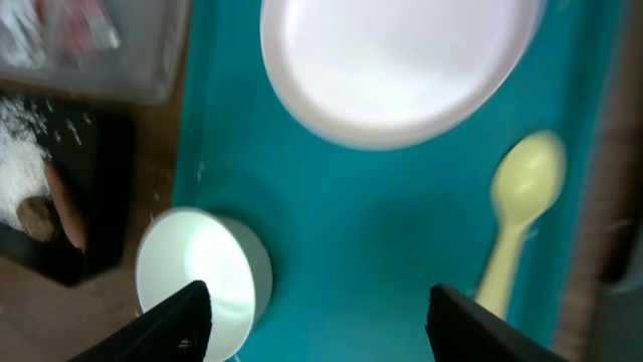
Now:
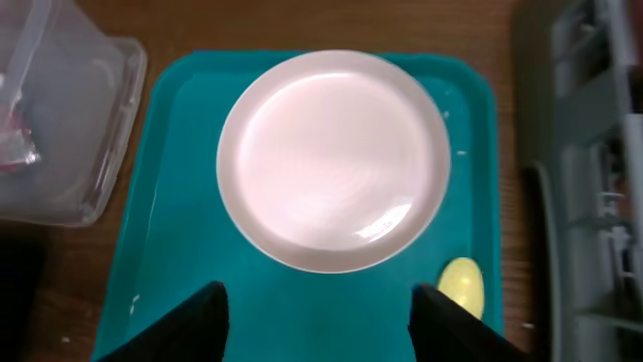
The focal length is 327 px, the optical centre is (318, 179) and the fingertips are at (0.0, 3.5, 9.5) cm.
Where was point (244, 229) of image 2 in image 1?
[292, 105]
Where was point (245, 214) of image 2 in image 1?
[294, 89]
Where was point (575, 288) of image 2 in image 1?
out of view
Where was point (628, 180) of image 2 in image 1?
out of view
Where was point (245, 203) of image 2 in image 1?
[295, 78]
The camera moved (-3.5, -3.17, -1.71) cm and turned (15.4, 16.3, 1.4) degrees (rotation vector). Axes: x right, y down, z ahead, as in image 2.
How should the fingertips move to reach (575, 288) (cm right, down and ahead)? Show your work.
Match in image 1: out of view, so can't triangulate
Depth ≈ 19.6 cm
Right of the camera ≈ 15.6 cm
Down from the camera ≈ 6.6 cm
Offset = (right, down, depth) - fingertips = (15.6, 6.6, 19.6) - (0.0, 3.5, 9.5) = (15.6, 3.1, 10.1) cm
Between the fingers? no
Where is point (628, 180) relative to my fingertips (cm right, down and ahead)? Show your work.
Match in image 1: out of view, so can't triangulate
Depth ≈ 16.6 cm
Right of the camera ≈ 15.9 cm
Down from the camera ≈ 0.0 cm
Offset = (right, down, depth) - fingertips = (15.9, 0.0, 16.6) - (0.0, 3.5, 9.5) = (15.9, -3.5, 7.1) cm
Between the fingers? no
